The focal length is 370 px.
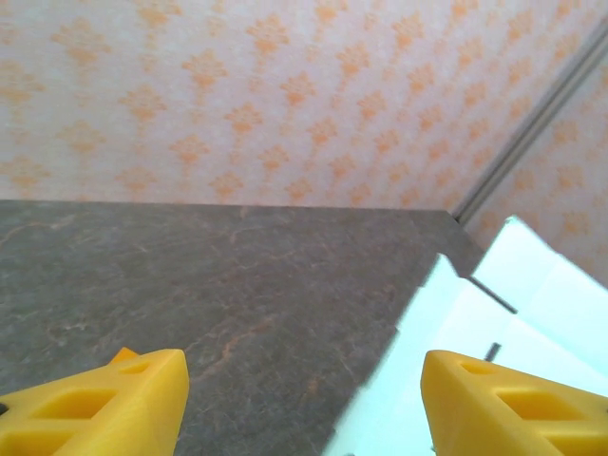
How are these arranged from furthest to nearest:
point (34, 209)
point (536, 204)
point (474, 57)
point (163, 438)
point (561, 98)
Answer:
point (536, 204) > point (561, 98) > point (474, 57) > point (34, 209) > point (163, 438)

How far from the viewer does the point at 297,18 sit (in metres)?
0.496

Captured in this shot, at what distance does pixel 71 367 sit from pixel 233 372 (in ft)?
0.552

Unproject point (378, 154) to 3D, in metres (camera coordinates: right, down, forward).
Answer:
(0.154, -0.145, 0.725)

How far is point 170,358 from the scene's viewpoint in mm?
84

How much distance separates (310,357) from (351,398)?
0.070 m

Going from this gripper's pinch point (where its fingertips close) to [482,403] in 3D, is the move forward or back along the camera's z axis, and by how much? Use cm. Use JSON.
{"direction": "back", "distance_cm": 2.8}

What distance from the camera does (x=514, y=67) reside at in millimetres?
696

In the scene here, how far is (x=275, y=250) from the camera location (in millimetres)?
619

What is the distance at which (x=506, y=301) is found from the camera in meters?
0.189

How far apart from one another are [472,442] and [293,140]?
23.40 inches

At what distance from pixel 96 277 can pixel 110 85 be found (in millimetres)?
243

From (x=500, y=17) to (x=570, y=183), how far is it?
37.0 centimetres

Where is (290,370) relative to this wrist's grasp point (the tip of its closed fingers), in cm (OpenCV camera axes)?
(-1.3, 14.1, 37.1)

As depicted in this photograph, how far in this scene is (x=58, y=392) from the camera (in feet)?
0.226

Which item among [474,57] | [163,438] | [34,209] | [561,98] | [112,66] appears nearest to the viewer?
[163,438]

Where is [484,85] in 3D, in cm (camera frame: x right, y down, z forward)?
(34.9, -27.0, 70.1)

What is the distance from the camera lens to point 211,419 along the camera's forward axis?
39.0 centimetres

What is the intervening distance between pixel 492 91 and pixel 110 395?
824 mm

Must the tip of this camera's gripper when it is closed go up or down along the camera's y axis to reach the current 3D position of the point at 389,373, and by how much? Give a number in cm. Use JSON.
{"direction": "down", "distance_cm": 2.5}

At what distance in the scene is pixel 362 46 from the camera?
0.557m

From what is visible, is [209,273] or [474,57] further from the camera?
[474,57]

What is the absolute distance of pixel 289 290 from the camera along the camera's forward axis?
562mm

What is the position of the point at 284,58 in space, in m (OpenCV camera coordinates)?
(-0.021, -0.242, 0.528)

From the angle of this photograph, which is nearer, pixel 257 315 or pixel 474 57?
pixel 257 315

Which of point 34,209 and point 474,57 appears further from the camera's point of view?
point 474,57

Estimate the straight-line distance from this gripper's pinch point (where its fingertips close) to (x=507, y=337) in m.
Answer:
0.146
